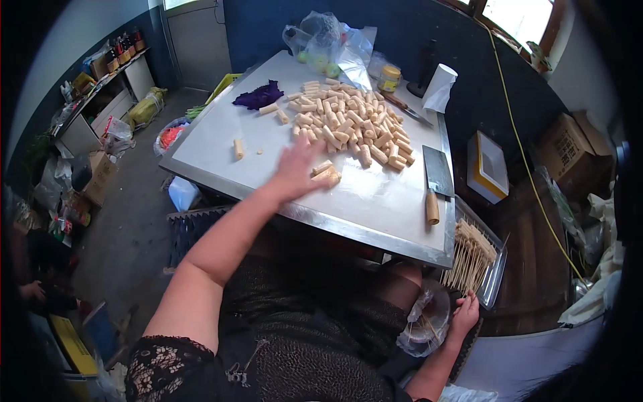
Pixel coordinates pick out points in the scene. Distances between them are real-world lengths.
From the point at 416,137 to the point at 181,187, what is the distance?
0.921m

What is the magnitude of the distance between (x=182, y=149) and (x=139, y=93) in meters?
1.575

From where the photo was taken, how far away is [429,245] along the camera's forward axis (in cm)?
44.0

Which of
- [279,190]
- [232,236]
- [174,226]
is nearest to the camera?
[232,236]

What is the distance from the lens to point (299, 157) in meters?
0.426

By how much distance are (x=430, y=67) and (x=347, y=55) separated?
38.4cm

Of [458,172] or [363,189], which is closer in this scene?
[363,189]

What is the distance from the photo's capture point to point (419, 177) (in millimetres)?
533

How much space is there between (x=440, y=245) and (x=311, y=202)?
1.121ft

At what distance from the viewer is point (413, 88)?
0.768 metres

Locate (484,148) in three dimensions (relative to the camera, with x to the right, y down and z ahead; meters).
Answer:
(0.982, -0.275, 0.902)

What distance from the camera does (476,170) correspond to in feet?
2.579

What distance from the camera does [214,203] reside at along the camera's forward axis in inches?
28.62

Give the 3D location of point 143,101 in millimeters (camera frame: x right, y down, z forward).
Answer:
(-1419, -751, 1085)

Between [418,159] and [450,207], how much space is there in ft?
0.573

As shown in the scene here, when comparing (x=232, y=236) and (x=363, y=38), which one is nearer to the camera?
(x=232, y=236)

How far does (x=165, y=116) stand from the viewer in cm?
130.7

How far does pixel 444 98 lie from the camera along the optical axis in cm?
59.0

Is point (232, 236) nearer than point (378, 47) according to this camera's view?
Yes

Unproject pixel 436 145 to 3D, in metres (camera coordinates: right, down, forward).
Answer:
(0.408, -0.167, 0.613)

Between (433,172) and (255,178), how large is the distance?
1.650 feet

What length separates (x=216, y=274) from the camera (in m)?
0.284

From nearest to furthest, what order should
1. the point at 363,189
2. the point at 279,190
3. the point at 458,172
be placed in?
the point at 279,190 → the point at 363,189 → the point at 458,172
